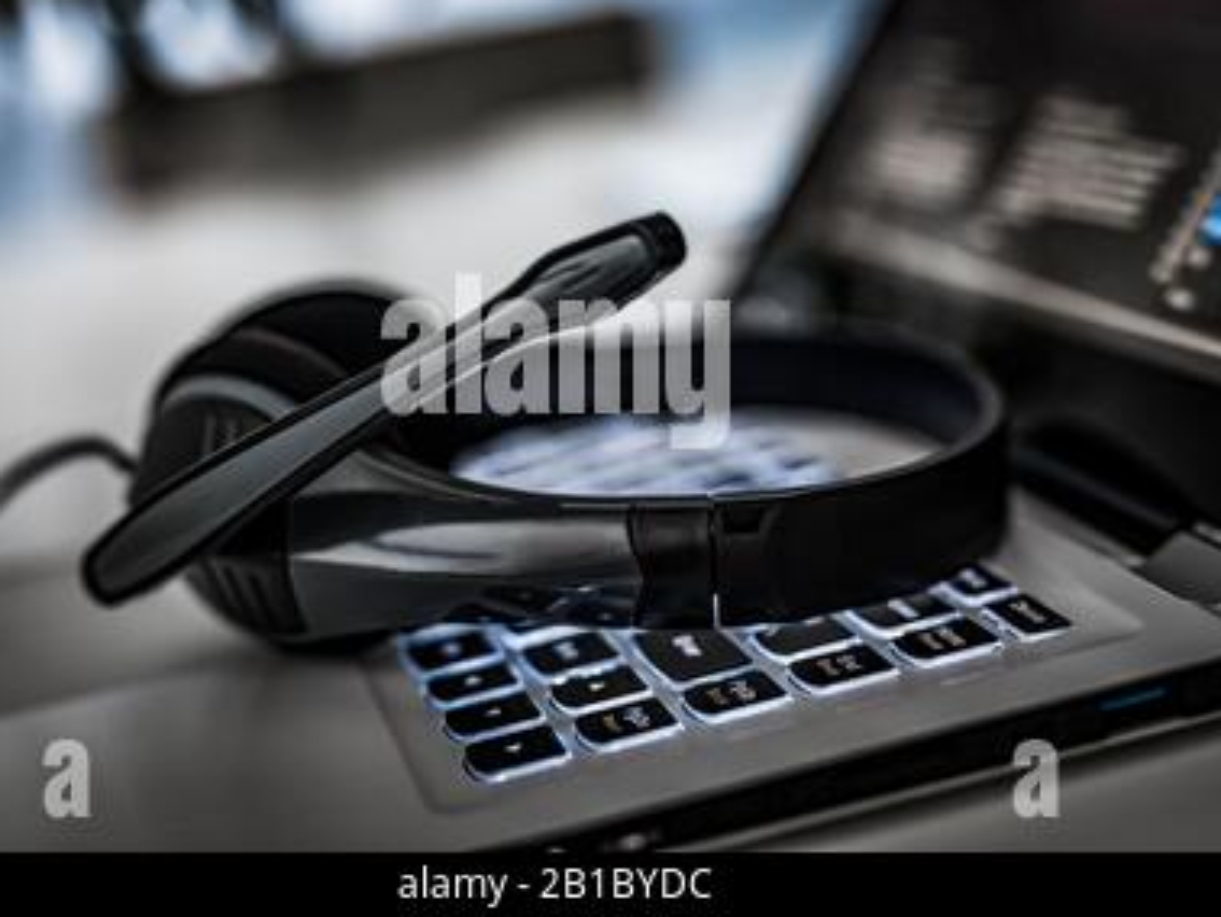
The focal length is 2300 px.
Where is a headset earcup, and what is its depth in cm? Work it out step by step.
Position in the image: (260, 372)
Edges: (134, 485), (392, 298)
Span in the image = √((392 - 134)² + (485 - 298)²) = 319 px
True span ≈ 6.7 cm
Distance = focal length · true span / span in the image = 2300 · 6.7 / 319 = 48.3 cm
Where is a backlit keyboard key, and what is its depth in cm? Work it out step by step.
Position in the image: (689, 653)
Edges: (637, 650), (747, 663)
Span in the image = √((747 - 637)² + (663 - 650)²) = 111 px
True span ≈ 2.2 cm
Distance = focal length · true span / span in the image = 2300 · 2.2 / 111 = 45.6 cm
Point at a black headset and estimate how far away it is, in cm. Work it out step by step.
Position in the image: (473, 550)
Edges: (137, 479), (1002, 473)
Span in the image = √((1002 - 137)² + (479 - 473)²) = 865 px
True span ≈ 17.4 cm
Distance = focal length · true span / span in the image = 2300 · 17.4 / 865 = 46.3 cm
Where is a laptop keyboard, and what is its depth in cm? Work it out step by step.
Position in the image: (696, 666)
Edges: (398, 647), (1051, 608)
Span in the image = √((1051 - 398)² + (647 - 608)²) = 654 px
True span ≈ 12.8 cm
Distance = focal length · true span / span in the image = 2300 · 12.8 / 654 = 45.0 cm
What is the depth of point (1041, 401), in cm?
55.7
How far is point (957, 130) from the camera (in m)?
0.626
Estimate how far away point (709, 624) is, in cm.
45.6
